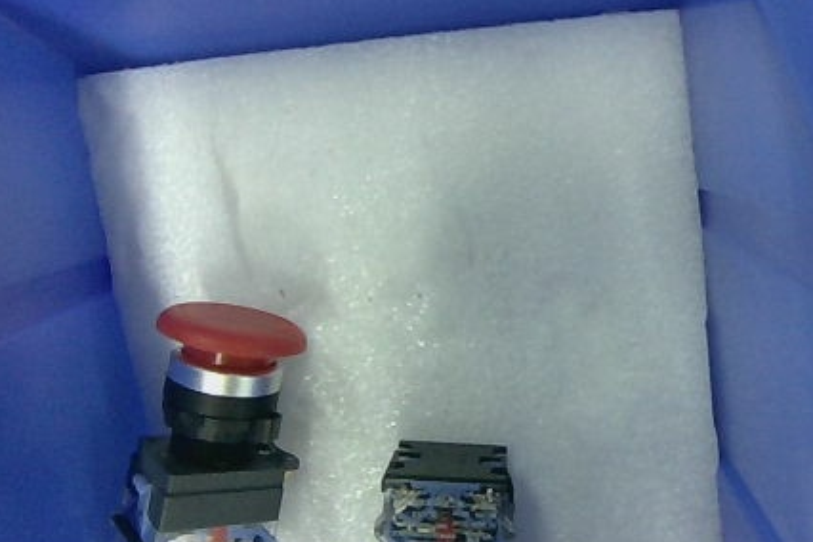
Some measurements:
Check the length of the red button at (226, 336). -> 0.036 meters
